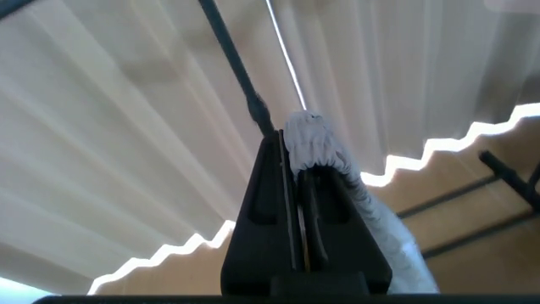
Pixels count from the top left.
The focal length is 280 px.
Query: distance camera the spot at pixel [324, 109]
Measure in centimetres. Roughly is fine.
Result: It's 90 centimetres away.
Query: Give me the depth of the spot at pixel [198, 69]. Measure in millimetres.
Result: It's about 689 millimetres away.
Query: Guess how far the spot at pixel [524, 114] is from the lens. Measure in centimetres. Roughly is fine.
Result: It's roughly 114 centimetres from the lens.
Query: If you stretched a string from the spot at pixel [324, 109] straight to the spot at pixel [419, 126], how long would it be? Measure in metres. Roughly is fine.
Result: They're about 0.40 metres apart.
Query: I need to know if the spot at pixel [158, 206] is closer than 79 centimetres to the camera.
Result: no
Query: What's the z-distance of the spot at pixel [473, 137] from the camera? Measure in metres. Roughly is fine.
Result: Roughly 1.16 metres from the viewpoint.
